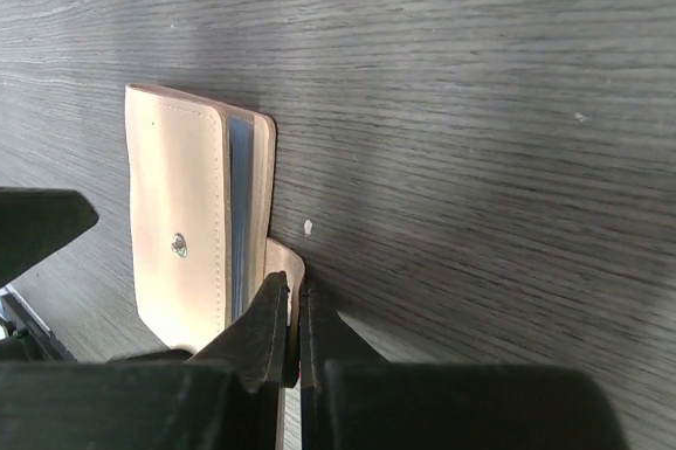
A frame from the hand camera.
Input: Depth estimate for the card holder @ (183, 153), please.
A: 156 mm
B: 89 mm
C: 51 mm
D: 273 mm
Output: A
Input: how far sideways is the card holder from the tool tip
A: 38 mm right
B: 38 mm left
Output: B
